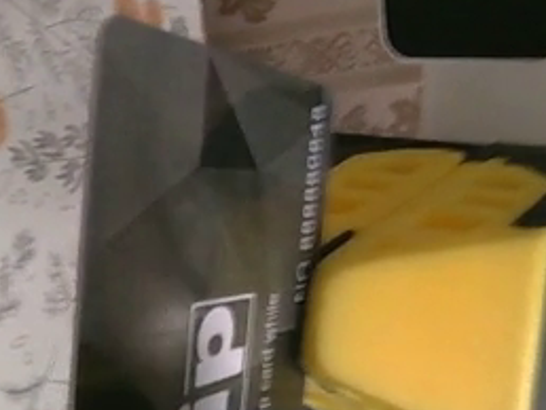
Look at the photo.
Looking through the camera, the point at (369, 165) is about 16.4 centimetres away.
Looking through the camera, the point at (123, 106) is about 7.3 centimetres away.
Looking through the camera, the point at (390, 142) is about 19.1 centimetres away.
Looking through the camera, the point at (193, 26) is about 63.2 centimetres away.
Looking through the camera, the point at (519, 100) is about 20.2 centimetres away.
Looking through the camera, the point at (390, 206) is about 14.0 centimetres away.
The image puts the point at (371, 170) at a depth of 16.1 centimetres.
